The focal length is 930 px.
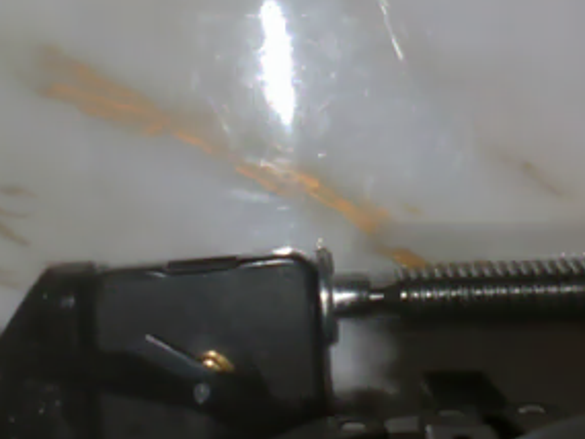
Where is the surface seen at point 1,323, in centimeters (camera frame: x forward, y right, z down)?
(24.9, -7.8, 2.7)

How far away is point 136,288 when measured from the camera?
0.731 feet

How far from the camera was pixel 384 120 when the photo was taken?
24.4cm

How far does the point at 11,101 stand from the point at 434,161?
11.4cm

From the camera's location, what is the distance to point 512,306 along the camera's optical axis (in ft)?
0.751

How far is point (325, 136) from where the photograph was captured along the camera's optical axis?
0.245 metres

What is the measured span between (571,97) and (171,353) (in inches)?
4.81

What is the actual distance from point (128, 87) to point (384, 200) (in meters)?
0.075

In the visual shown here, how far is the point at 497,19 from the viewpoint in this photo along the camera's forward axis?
24.2 cm

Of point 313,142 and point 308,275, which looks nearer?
point 308,275

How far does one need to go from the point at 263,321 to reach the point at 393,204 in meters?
0.050

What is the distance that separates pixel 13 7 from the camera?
247 mm

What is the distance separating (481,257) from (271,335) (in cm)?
6.2

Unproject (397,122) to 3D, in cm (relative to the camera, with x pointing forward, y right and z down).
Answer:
(24.4, 2.8, -2.6)

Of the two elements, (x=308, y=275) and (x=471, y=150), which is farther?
(x=471, y=150)

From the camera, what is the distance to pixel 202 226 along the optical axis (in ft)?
0.810

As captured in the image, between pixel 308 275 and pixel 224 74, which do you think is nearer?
pixel 308 275

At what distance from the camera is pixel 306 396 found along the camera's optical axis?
0.726 feet

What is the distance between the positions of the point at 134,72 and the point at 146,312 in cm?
6.6

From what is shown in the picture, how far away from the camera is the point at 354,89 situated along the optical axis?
0.802 ft

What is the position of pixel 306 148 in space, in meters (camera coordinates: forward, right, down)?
(0.245, 0.004, -0.019)
